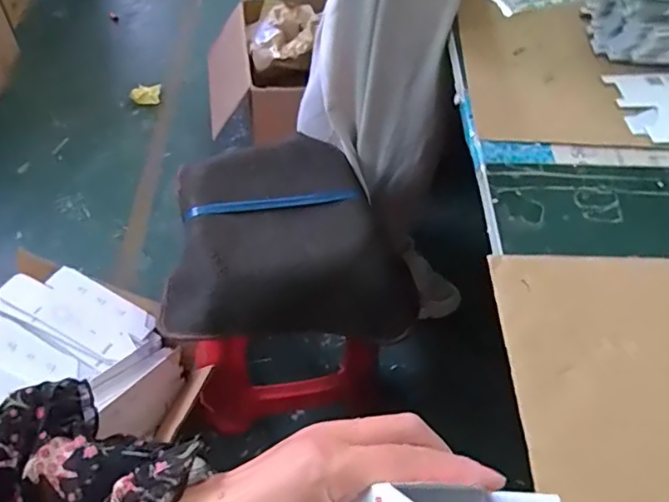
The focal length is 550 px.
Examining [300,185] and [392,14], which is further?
[300,185]

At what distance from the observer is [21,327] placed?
3.058 ft

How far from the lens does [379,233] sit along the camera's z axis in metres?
0.855

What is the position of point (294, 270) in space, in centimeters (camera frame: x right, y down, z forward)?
(-6.1, 3.0, 82.9)

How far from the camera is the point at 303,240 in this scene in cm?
84.8

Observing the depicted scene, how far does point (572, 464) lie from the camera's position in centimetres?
41.4

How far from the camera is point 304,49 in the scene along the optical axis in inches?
55.46

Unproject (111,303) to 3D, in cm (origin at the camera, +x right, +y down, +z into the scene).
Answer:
(-41.6, 9.7, 99.3)

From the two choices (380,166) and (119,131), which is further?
(119,131)

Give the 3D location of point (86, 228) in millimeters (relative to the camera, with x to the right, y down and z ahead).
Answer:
(-689, -63, 1475)

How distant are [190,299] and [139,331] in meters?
0.228

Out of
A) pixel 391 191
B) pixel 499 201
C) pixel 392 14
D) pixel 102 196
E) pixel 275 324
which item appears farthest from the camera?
pixel 102 196

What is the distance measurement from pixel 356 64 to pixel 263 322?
0.411 meters

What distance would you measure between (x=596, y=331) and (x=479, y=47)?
0.415 meters

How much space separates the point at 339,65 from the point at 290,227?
0.853 feet

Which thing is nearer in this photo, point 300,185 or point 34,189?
point 300,185

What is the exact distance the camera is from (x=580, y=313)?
487mm

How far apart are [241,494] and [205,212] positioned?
635 millimetres

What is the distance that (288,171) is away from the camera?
94.2 centimetres

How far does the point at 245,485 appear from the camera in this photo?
28.7 cm

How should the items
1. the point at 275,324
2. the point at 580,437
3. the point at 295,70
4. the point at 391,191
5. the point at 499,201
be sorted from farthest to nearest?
the point at 295,70 > the point at 391,191 > the point at 275,324 > the point at 499,201 > the point at 580,437

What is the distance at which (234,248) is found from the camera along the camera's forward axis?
2.750ft

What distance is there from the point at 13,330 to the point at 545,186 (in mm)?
876
